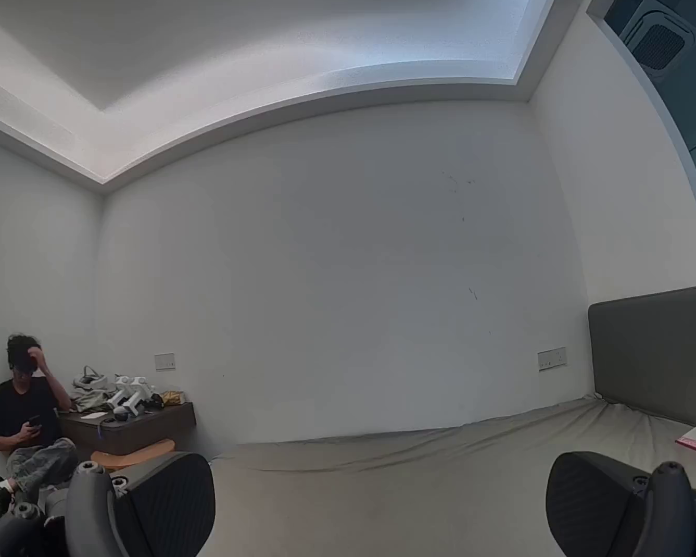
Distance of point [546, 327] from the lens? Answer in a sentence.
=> Seen from the camera, point [546, 327] lies at a depth of 1.27 metres.
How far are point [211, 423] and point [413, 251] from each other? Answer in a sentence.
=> Measured in 3D, the distance from point [211, 423] to point [413, 251] is 1.48 metres.
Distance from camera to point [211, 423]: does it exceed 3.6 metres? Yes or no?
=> no
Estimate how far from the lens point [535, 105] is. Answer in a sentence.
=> The depth of point [535, 105] is 1.44 metres.
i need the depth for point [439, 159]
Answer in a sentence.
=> Point [439, 159] lies at roughly 1.52 metres from the camera.
